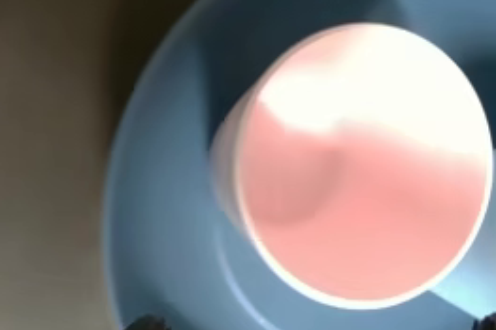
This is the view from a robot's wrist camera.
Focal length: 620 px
the pink cup physical width = 76 millimeters
depth of the pink cup = 209 millimeters
